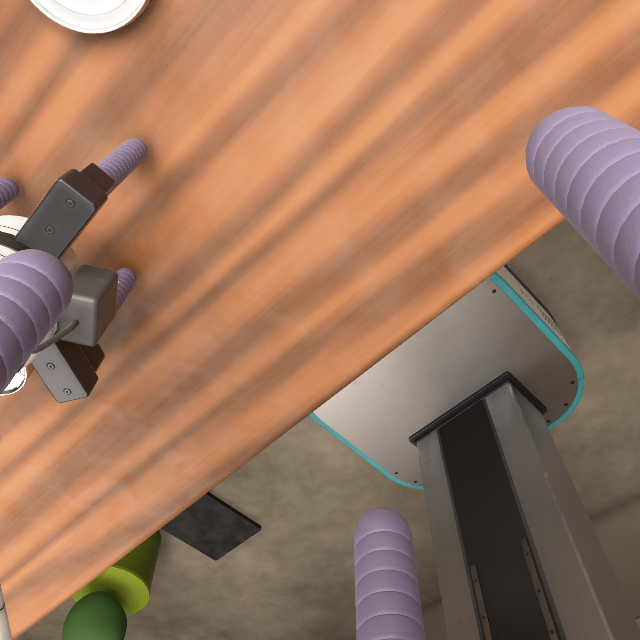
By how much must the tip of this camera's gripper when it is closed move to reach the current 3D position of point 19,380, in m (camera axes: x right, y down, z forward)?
(-0.233, 0.043, 0.302)

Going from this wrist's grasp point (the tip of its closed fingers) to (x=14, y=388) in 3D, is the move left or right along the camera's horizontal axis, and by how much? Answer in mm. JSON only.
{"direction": "left", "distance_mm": 241}

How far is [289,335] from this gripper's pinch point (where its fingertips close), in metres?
0.344

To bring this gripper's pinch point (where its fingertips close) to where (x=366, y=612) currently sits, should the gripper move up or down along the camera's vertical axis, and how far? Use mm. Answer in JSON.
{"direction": "down", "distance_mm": 68}

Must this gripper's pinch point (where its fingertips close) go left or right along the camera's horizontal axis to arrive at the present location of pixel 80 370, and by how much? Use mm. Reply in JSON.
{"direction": "left", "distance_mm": 146}

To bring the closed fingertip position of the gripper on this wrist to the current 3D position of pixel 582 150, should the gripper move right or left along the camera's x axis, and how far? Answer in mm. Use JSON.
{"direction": "right", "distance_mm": 40}

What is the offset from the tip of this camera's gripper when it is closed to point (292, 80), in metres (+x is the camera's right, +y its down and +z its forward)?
(-0.019, -0.162, 0.237)

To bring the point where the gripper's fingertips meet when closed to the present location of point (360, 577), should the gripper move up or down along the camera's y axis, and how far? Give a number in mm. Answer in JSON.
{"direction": "down", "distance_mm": 64}

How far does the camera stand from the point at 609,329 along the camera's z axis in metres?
1.404

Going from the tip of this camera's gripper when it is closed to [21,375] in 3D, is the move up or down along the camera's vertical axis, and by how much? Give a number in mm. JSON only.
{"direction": "down", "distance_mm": 39}

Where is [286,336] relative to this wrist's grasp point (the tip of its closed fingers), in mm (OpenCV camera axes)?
(-29, 10, 343)

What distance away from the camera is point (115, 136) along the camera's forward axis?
0.401 m

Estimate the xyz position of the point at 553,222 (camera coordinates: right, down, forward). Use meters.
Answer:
(0.173, -0.072, 0.425)

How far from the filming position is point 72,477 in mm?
581

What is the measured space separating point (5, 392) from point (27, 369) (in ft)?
0.109

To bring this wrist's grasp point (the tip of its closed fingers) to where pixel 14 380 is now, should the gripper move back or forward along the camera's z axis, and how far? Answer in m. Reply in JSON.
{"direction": "forward", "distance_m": 0.302}

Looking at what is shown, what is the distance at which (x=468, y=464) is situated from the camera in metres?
1.086

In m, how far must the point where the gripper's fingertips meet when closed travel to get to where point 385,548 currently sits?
0.062
